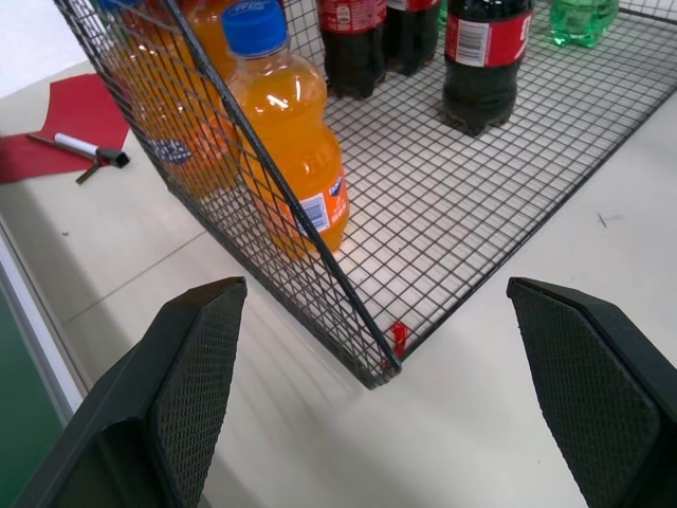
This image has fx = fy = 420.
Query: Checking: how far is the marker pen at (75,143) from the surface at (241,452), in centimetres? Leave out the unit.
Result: 35.1
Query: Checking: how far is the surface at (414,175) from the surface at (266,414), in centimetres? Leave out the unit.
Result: 21.2
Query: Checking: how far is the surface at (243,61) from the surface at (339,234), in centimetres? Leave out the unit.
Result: 12.7
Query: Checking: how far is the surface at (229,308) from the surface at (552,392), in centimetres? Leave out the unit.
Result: 7.1
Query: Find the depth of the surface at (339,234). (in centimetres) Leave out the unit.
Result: 28.5
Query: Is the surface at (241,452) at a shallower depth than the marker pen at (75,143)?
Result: yes
